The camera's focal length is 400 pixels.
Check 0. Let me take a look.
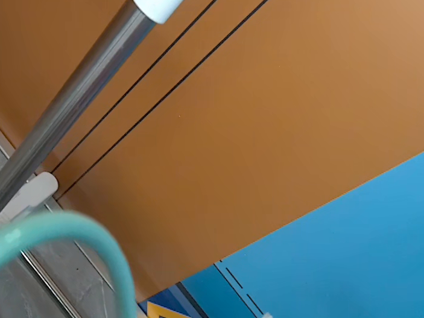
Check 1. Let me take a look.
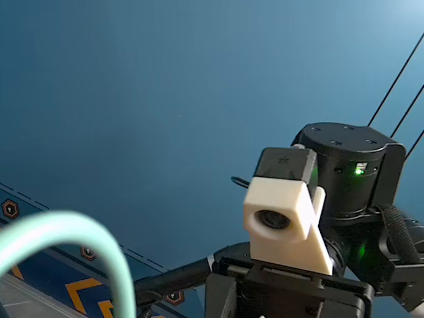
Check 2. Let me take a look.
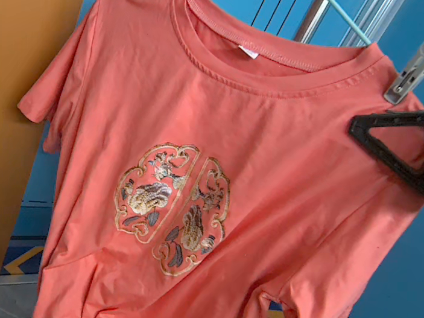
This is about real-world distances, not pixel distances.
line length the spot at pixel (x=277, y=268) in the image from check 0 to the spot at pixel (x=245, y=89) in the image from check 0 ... 9 inches.
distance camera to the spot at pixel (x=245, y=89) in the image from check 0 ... 19 inches.
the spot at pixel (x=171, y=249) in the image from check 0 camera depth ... 23 inches.
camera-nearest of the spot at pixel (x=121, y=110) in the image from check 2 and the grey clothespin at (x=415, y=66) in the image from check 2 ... The grey clothespin at (x=415, y=66) in the image from check 2.
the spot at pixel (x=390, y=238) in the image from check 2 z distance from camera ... 16 inches.
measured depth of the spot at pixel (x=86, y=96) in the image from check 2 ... 19 inches.
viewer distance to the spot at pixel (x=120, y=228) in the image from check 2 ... 20 inches.
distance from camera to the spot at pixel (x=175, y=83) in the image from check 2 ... 18 inches.
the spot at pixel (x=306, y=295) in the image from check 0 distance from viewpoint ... 22 inches.
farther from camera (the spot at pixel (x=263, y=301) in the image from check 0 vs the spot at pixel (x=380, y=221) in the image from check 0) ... The spot at pixel (x=263, y=301) in the image from check 0.
